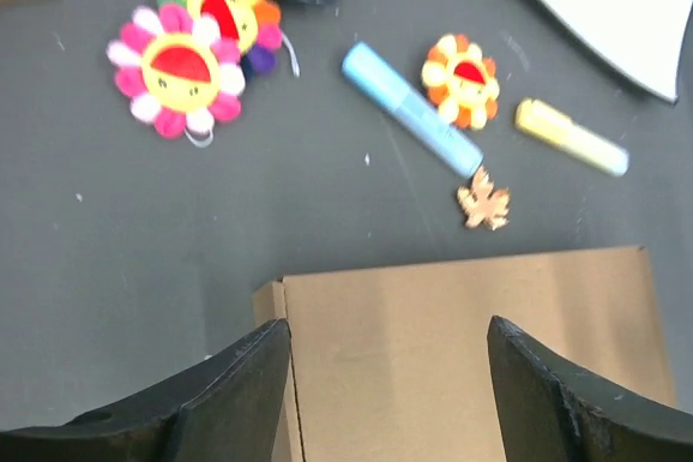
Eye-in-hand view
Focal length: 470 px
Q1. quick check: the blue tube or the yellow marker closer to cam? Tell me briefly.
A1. The blue tube is nearer the lens.

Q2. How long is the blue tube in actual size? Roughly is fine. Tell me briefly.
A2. That's around 5 inches.

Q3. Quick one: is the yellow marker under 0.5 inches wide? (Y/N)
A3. N

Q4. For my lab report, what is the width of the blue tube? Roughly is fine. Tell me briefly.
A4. The blue tube: about 1 inch.

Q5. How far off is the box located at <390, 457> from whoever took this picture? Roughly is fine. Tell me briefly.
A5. The depth is 9 inches.

